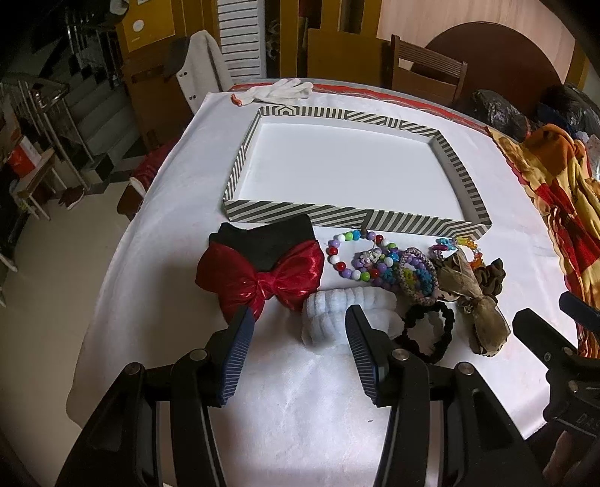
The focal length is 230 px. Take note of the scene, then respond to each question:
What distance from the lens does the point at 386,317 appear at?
0.545ft

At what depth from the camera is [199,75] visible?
2.286 ft

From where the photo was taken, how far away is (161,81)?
672 mm

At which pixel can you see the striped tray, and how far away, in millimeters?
(353, 217), 231 millimeters

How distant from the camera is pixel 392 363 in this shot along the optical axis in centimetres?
7.0

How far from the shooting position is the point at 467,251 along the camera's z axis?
24.2 centimetres

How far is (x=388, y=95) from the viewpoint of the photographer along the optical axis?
49.4 cm

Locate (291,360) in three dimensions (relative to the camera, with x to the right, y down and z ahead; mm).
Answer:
(-8, 99, 178)

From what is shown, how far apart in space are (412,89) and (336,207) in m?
0.937

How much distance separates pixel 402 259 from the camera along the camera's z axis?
0.212 meters

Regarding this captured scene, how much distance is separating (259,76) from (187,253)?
3.458 feet

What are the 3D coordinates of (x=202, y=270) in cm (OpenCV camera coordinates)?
(-8.0, 2.2, 17.7)

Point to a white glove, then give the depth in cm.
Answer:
(279, 90), 44.3 cm

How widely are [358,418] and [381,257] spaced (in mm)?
154

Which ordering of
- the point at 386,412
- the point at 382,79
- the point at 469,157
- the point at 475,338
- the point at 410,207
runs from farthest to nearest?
the point at 382,79
the point at 469,157
the point at 410,207
the point at 475,338
the point at 386,412

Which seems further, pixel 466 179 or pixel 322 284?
pixel 466 179

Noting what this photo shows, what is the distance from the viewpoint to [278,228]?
0.202 meters

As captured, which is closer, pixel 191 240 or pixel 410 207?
pixel 191 240

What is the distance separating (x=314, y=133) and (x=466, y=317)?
0.342 metres
